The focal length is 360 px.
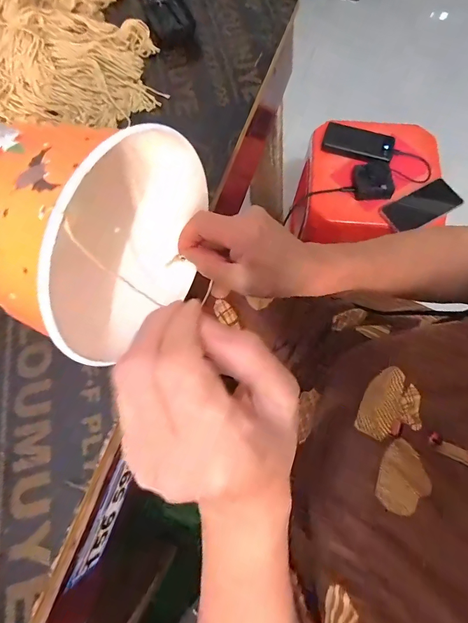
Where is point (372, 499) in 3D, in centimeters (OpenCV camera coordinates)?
(9.4, 11.6, 25.3)

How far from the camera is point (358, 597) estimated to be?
22.8cm

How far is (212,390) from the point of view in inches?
6.34

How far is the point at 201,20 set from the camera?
0.403 m

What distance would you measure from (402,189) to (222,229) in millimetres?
590

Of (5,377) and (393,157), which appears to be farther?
(393,157)

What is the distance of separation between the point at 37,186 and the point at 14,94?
290mm

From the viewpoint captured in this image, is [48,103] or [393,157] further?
[393,157]

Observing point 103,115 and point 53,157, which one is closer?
point 53,157

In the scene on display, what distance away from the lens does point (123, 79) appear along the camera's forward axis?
38.0 centimetres

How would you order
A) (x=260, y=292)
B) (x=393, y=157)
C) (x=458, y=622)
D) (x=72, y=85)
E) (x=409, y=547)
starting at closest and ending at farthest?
(x=458, y=622) → (x=409, y=547) → (x=260, y=292) → (x=72, y=85) → (x=393, y=157)

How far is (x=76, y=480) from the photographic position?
1.003 ft

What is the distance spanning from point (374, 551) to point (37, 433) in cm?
24.9

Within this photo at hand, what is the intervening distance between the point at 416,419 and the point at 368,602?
10.8 centimetres

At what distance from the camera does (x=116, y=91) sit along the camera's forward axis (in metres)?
0.380

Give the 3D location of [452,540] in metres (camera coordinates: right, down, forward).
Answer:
(0.116, 0.113, 0.201)

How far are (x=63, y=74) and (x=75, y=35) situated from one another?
6.2cm

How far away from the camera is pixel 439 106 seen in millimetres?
1414

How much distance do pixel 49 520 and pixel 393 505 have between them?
0.770 ft

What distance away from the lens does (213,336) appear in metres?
0.174

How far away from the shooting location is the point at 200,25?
401 mm

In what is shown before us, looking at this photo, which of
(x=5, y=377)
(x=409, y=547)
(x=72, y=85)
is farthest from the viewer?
(x=72, y=85)

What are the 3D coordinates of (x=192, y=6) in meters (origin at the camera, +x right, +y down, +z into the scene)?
(-0.054, -0.409, 0.404)
